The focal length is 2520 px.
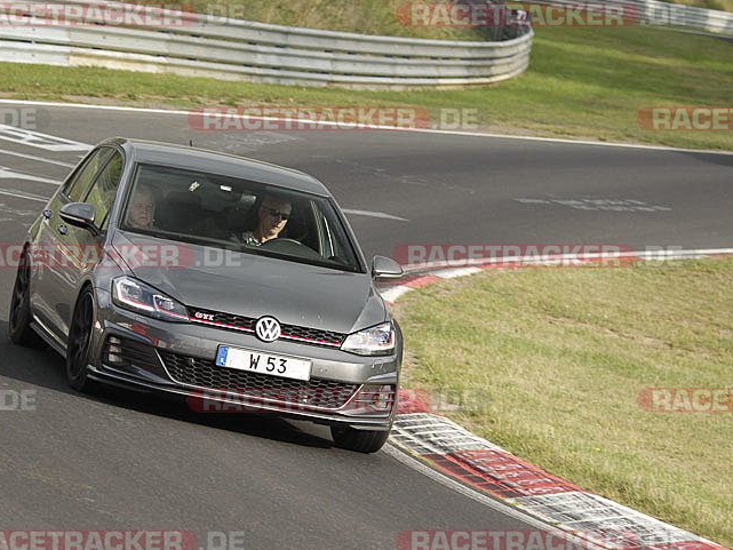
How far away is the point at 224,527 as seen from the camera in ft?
39.2

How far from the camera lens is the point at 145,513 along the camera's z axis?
1189 centimetres

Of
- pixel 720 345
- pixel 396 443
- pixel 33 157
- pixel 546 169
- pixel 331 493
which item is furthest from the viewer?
pixel 546 169

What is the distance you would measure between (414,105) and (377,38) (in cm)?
258

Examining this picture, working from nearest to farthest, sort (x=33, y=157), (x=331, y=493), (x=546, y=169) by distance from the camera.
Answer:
(x=331, y=493) → (x=33, y=157) → (x=546, y=169)

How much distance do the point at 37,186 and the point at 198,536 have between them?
19.2 meters

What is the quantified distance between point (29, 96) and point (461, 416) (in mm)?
24656

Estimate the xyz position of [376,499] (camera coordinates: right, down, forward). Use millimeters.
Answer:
(57, 1249, 14028)

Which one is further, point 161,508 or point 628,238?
point 628,238

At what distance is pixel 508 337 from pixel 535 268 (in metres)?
7.40

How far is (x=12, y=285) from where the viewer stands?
874 inches

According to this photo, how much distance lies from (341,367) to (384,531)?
7.43ft

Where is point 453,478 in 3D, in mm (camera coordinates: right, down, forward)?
(536, 1256, 15534)

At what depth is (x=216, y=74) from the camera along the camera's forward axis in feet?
173

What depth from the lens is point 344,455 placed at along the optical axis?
15713 mm

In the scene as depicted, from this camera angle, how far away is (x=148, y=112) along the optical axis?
42751 mm

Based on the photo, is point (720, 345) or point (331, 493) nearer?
point (331, 493)

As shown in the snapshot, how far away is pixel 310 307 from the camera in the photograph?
15.2 metres

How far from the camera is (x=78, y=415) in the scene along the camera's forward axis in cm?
1468

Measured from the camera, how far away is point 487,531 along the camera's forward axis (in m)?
13.6

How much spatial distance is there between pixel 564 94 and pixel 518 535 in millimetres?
59479

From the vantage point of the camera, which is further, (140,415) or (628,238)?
(628,238)

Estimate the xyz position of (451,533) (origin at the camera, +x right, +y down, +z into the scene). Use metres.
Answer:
(0.45, 1.36, 13.30)
